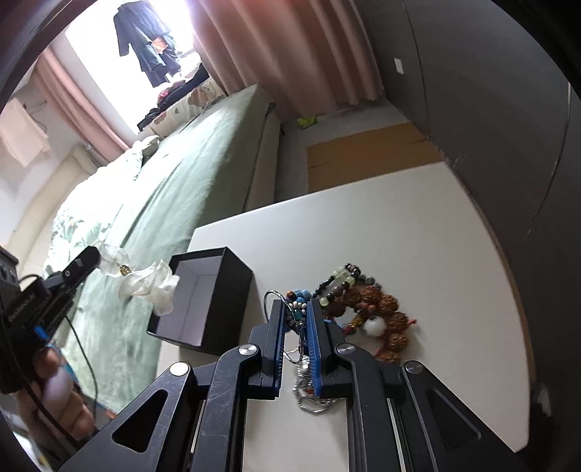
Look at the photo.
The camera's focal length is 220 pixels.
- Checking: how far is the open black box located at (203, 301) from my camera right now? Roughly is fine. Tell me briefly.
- That's 290 millimeters.
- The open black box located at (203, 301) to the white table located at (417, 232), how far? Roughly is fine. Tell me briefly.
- Roughly 286 millimeters.
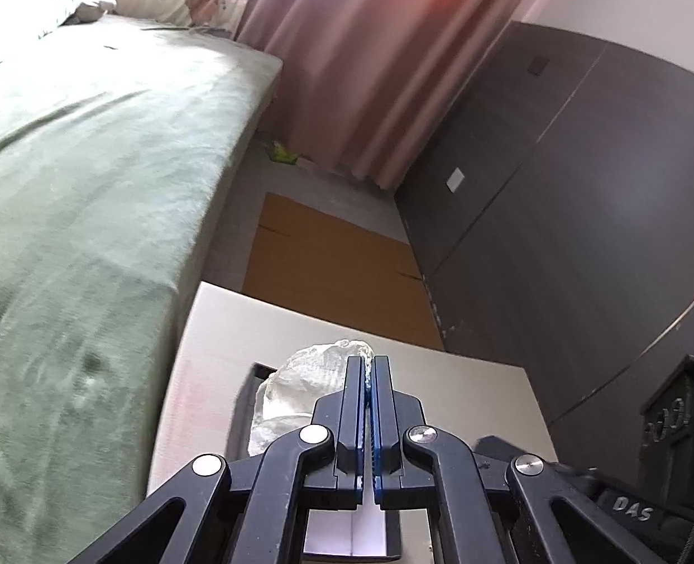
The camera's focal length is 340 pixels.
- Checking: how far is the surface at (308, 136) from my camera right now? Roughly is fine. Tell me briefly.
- That's 1481 millimeters.
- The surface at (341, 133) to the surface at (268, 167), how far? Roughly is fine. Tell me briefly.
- Roughly 361 millimeters.
